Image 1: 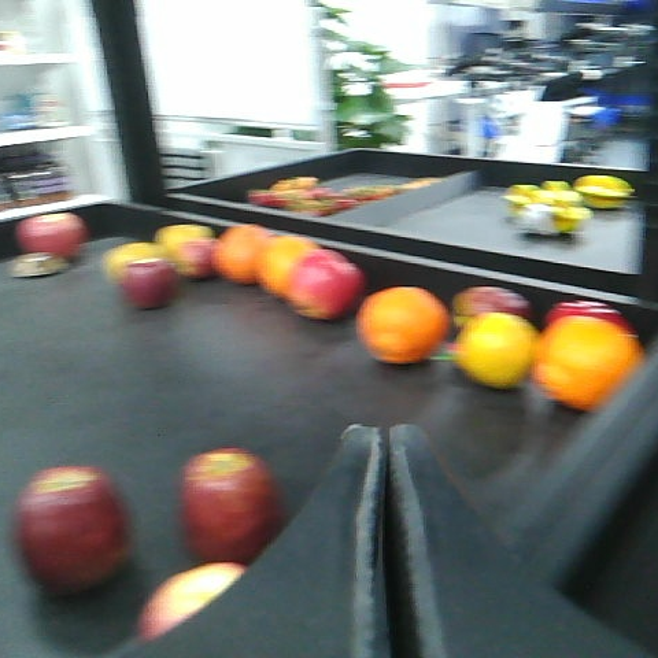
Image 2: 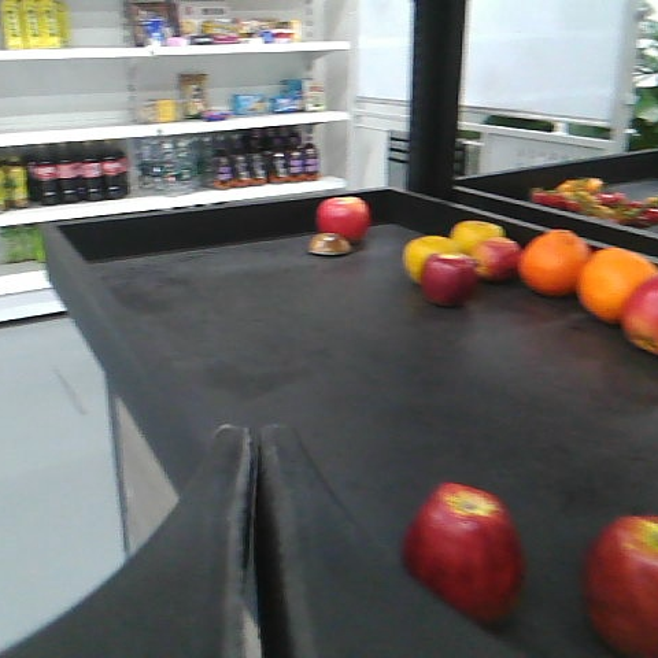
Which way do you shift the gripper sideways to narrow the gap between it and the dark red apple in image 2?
right
